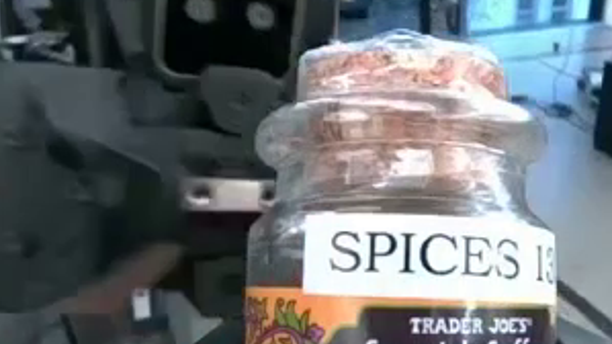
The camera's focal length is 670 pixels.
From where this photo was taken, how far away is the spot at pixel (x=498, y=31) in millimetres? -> 5116 mm
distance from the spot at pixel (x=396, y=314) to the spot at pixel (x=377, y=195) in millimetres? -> 13 mm
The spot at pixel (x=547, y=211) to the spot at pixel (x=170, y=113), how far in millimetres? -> 3019 mm
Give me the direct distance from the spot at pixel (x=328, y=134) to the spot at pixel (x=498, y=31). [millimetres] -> 5348 mm
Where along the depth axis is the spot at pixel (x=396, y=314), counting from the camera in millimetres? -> 70 mm
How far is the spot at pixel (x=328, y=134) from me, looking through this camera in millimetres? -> 80 mm
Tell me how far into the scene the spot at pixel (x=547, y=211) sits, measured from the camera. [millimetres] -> 2979 mm
